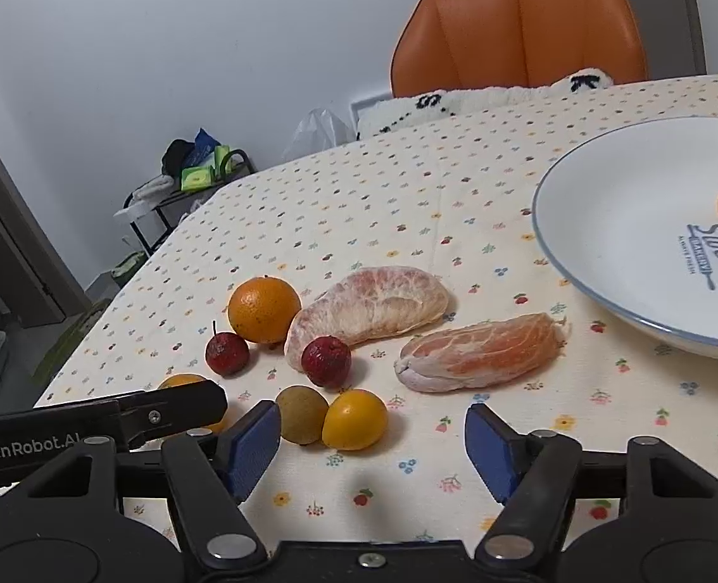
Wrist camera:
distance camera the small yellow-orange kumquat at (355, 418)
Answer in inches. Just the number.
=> 7.2
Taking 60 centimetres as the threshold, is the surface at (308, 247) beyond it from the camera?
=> No
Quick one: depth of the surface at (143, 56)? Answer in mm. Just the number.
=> 1712
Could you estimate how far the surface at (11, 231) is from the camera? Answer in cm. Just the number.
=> 221.3
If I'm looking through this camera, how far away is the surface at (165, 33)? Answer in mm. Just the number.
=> 1638
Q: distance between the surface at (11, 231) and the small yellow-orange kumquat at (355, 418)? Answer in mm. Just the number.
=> 2912
